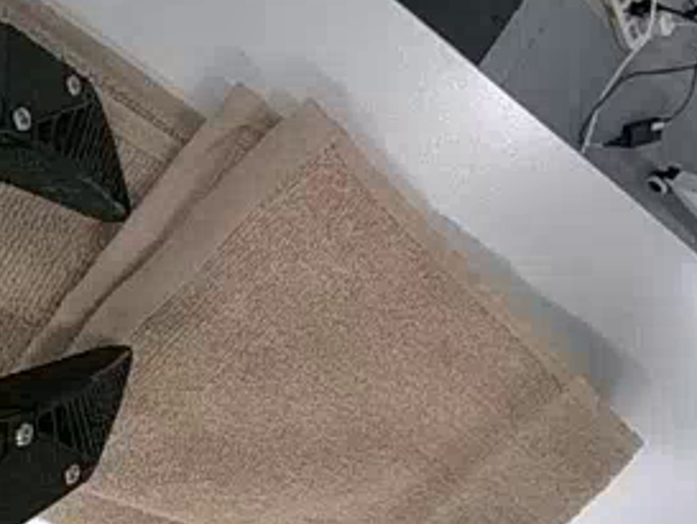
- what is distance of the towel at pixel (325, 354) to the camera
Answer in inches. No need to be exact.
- 9 inches
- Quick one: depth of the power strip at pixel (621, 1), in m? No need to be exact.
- 1.11 metres
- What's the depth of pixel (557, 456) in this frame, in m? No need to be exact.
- 0.30 metres
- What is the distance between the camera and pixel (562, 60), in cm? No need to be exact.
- 117 centimetres
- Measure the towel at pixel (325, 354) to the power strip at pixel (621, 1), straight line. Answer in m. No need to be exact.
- 1.17 metres
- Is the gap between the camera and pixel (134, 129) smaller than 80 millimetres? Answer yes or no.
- no
